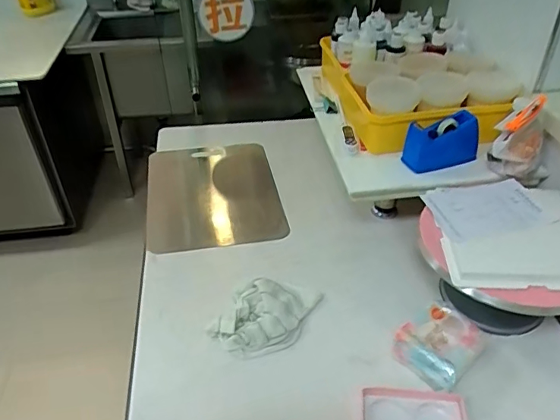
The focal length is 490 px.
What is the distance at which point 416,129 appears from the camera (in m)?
0.93

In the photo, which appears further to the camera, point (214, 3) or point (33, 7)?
point (33, 7)

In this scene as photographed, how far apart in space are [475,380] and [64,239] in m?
1.98

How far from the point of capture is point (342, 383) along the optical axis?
748 millimetres

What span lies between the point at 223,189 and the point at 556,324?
0.75m

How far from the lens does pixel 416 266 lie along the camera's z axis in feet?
2.98

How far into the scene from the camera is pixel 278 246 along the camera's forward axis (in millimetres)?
1014

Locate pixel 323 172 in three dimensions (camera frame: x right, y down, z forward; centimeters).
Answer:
(10.4, -9.0, 117.1)

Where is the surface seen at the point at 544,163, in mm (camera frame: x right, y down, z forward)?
(514, -91, 955)

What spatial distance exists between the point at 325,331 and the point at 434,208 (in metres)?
0.29

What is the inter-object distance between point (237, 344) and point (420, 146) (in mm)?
500

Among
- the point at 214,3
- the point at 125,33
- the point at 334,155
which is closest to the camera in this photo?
the point at 334,155

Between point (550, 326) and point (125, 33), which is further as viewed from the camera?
point (125, 33)

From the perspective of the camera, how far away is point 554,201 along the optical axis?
863 mm

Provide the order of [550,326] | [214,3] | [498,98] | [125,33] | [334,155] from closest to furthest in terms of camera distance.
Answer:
[550,326] → [498,98] → [334,155] → [214,3] → [125,33]

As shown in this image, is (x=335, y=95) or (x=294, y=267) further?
(x=335, y=95)

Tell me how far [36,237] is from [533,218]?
7.034ft

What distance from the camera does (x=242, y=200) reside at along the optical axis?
1.20m

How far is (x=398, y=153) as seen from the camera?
0.97 meters

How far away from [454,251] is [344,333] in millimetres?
224

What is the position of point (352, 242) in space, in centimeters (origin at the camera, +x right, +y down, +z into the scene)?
(15.1, 6.9, 102.1)

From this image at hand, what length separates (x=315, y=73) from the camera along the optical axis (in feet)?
4.30

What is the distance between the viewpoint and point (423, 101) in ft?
3.33
